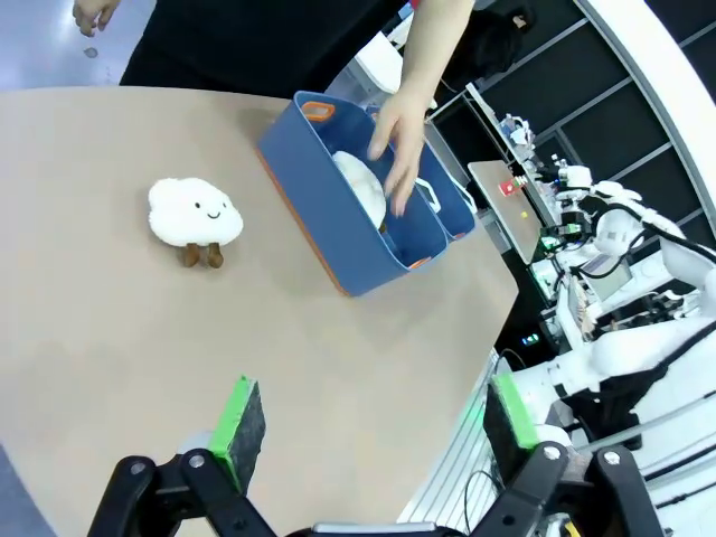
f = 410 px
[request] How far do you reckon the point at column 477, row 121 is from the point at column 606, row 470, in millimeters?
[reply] 5109
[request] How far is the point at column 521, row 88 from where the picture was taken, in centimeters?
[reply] 404.4
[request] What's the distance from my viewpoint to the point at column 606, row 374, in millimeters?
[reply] 825
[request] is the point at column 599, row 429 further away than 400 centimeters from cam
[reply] nope
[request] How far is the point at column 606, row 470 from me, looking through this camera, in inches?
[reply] 3.2
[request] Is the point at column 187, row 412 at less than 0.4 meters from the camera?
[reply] yep
